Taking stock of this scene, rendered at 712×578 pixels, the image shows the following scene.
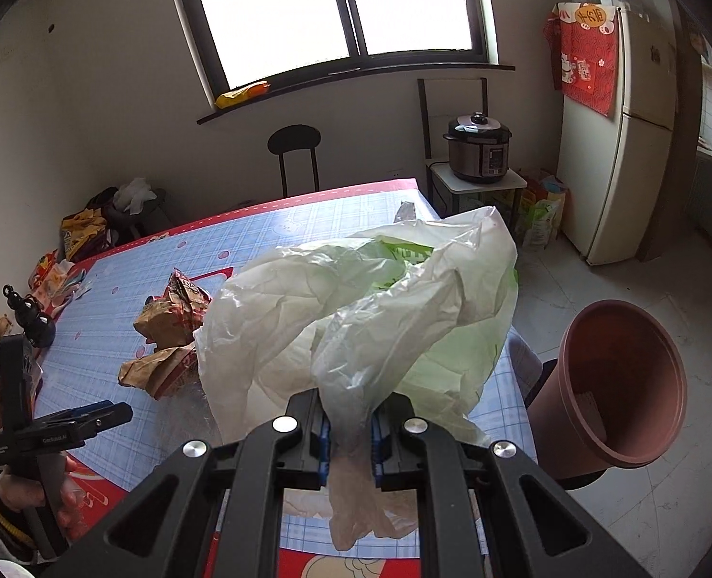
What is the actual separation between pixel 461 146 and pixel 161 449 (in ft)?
4.244

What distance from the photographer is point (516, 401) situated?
223 millimetres

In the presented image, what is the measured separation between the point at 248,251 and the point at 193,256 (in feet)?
0.501

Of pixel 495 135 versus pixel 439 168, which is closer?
pixel 495 135

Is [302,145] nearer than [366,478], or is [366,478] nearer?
[366,478]

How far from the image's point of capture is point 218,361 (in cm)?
10.0

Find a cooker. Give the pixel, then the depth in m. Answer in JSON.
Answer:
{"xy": [479, 155], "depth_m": 1.016}

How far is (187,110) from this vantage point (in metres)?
1.032

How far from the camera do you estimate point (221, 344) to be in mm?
101

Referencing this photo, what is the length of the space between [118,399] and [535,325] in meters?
1.387

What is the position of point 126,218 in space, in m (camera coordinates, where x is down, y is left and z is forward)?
(-0.332, 1.053, 1.027)

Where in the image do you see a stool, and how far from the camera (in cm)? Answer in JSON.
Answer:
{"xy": [294, 139], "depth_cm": 108.6}

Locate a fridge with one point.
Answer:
(635, 133)

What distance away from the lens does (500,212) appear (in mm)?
1411

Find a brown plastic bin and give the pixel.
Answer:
(620, 387)

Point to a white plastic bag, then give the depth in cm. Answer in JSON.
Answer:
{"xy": [372, 310], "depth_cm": 9.4}

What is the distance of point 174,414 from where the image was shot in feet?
1.020

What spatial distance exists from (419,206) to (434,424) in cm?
49.5

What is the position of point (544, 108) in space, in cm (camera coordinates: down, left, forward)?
(-100.4, -105.8, 115.4)

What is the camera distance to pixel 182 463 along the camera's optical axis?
2.12 inches

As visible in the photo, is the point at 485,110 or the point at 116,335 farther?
the point at 485,110

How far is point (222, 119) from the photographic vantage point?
3.627 feet
